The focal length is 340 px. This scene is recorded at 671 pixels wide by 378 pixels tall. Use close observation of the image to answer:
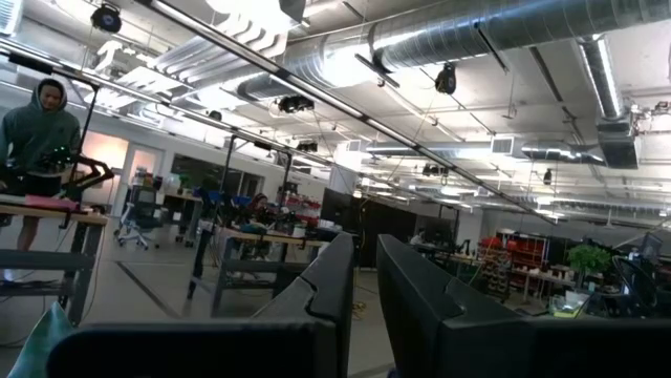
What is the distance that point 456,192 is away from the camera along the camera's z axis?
5336 mm

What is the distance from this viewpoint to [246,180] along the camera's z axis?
16.634 ft

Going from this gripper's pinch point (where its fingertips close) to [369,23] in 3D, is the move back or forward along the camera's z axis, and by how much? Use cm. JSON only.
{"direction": "forward", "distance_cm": 268.6}

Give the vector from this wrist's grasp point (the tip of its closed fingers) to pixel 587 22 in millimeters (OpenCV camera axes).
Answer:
(1314, -914, 1669)

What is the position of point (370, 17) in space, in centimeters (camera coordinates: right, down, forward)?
(28.1, -149.2, 289.4)

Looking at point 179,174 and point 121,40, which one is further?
point 179,174

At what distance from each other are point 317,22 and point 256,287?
2807mm

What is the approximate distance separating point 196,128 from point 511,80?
173.14 inches

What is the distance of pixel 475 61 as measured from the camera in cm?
299.4

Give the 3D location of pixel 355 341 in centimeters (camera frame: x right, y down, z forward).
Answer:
(17.4, 143.7, 324.5)

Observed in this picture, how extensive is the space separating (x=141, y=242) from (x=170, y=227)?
1.447ft

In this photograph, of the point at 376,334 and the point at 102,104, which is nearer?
the point at 376,334

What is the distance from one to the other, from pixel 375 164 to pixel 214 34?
3229mm

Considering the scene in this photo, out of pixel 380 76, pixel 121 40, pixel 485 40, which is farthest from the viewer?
pixel 121 40

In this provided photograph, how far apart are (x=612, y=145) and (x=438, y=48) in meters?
2.036

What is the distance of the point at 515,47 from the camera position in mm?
2129

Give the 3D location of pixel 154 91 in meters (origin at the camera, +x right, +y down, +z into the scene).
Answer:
(-2.653, -1.444, 4.882)

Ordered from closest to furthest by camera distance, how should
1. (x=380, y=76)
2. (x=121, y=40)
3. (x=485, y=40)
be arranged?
(x=485, y=40) → (x=380, y=76) → (x=121, y=40)

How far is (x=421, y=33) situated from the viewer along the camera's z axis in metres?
2.387

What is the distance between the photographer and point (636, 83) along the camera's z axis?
9.153 feet

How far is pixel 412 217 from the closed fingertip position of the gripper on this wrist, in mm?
5265

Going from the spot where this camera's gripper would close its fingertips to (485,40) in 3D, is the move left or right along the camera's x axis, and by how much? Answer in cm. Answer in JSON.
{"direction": "right", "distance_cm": 94.4}

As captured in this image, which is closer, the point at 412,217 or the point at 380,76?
the point at 380,76

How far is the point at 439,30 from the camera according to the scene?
2282mm

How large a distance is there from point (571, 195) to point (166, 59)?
5782mm

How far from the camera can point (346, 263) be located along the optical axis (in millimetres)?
82

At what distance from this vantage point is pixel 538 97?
3299 mm
